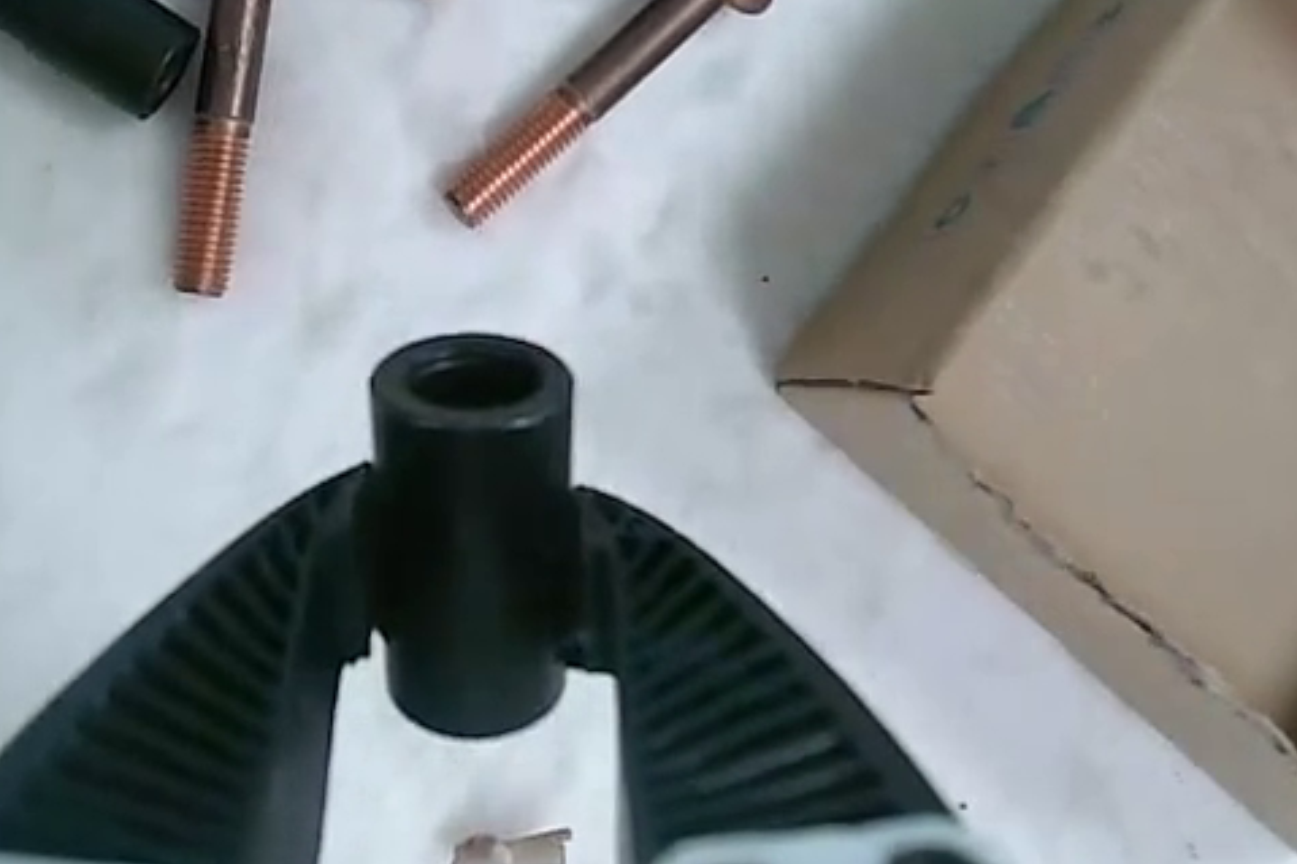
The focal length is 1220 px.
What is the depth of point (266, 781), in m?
0.09
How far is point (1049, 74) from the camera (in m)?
0.22
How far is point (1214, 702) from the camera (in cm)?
20.5
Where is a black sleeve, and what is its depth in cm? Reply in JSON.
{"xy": [469, 499], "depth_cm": 11.8}
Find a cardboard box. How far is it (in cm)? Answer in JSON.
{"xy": [1152, 226], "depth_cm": 24.4}
